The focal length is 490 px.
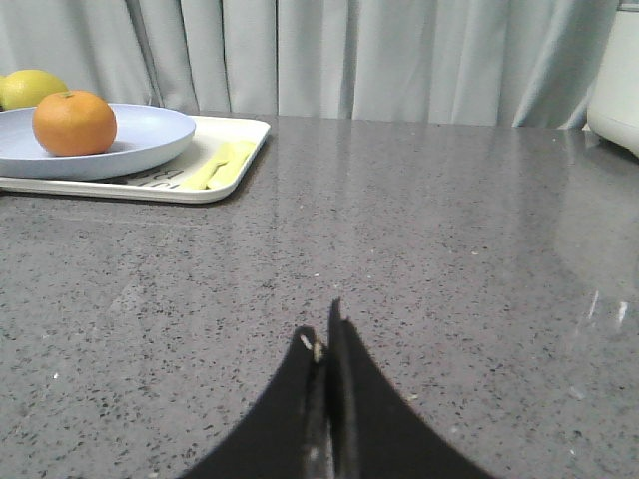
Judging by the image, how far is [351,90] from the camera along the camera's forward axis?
739 millimetres

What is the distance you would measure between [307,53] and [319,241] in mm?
435

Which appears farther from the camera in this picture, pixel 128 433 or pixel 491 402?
pixel 491 402

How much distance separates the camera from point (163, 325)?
0.27m

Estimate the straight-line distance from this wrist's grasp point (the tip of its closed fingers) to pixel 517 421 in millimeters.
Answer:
137

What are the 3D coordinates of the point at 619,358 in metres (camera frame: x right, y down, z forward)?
(0.155, 0.067, 0.254)

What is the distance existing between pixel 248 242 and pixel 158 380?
14.1 centimetres

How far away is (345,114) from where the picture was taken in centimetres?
74.9

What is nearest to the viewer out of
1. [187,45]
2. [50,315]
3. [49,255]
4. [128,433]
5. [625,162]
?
[128,433]

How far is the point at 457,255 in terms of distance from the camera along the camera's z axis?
0.35 metres

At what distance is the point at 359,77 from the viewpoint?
71.1 cm

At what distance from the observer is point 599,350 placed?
25.9cm

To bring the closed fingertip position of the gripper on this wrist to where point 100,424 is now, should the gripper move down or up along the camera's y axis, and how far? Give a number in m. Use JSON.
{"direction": "down", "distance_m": 0.050}

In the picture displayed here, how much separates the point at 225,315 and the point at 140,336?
45 millimetres

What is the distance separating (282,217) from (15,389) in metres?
0.22

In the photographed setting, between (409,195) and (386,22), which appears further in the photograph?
(386,22)

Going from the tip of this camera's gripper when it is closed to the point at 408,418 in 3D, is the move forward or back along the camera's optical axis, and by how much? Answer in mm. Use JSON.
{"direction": "back", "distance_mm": 42}

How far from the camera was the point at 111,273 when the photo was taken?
309 mm

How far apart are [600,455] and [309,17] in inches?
24.89

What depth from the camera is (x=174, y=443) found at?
0.20 meters

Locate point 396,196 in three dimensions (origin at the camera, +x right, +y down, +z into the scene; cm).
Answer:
(7.4, -2.9, 45.0)

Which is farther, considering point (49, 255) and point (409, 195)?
point (409, 195)

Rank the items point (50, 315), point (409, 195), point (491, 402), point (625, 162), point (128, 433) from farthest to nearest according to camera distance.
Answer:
point (625, 162), point (409, 195), point (50, 315), point (491, 402), point (128, 433)

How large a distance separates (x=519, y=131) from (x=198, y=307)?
0.57 m

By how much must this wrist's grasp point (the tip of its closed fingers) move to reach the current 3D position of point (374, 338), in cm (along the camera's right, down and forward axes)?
(2.8, 2.7, 14.4)

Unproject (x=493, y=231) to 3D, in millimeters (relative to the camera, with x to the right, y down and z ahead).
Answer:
(140, 2, 390)

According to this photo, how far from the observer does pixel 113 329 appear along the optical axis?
26.1 centimetres
